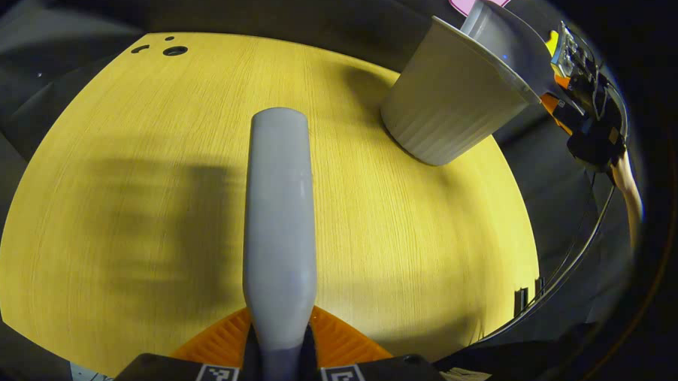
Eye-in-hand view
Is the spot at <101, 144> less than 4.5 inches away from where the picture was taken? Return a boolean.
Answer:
false
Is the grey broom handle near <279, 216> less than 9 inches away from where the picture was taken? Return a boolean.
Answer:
true
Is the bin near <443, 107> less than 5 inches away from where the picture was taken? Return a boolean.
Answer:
false
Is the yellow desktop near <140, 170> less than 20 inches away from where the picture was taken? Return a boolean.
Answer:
true
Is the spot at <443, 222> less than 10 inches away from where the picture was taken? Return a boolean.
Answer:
false
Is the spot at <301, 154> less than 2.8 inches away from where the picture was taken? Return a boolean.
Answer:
false
